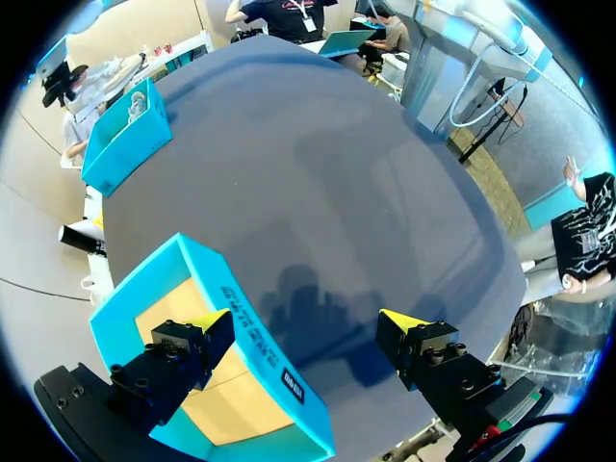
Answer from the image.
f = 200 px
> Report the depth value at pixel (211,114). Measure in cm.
48.3 cm.
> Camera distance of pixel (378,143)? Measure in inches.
17.3 in.
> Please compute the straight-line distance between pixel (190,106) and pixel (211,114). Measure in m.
0.135 m.
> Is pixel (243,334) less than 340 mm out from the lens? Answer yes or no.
Yes.
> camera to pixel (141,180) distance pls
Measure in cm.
42.3 cm.
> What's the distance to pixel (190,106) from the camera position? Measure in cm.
50.5 cm.
